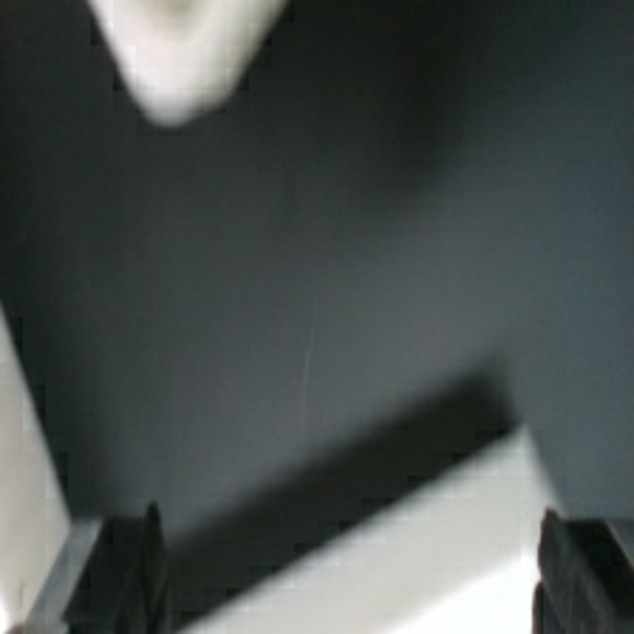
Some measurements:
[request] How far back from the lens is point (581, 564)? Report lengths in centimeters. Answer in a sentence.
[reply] The distance between the lens and point (581, 564) is 7.2 centimeters.
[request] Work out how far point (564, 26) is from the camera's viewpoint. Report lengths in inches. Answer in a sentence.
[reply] From the lens, point (564, 26) is about 5.2 inches away.
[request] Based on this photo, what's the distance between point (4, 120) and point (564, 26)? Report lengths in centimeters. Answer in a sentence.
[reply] The distance from point (4, 120) to point (564, 26) is 17.5 centimeters.
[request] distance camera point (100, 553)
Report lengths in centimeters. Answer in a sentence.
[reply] From where the picture was taken, point (100, 553) is about 7.4 centimeters away.
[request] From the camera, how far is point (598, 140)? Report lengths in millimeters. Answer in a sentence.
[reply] The camera sees point (598, 140) at a depth of 139 millimeters.
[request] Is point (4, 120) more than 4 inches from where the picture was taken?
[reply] Yes.
